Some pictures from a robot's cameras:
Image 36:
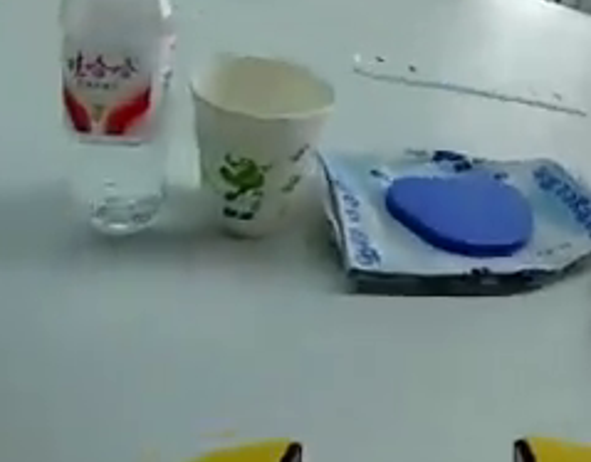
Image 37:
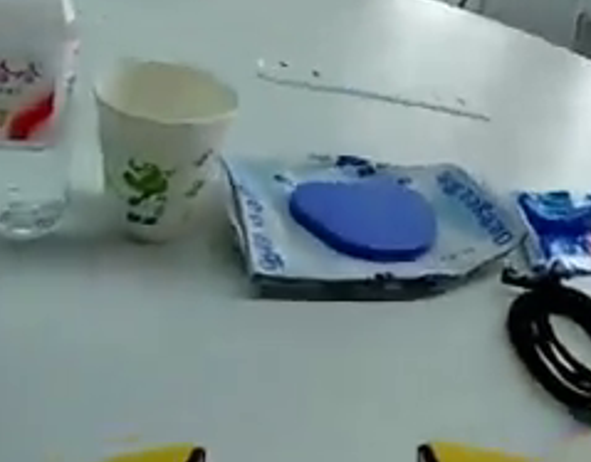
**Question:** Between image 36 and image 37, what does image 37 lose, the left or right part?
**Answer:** left

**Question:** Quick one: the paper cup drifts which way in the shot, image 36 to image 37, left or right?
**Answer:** left

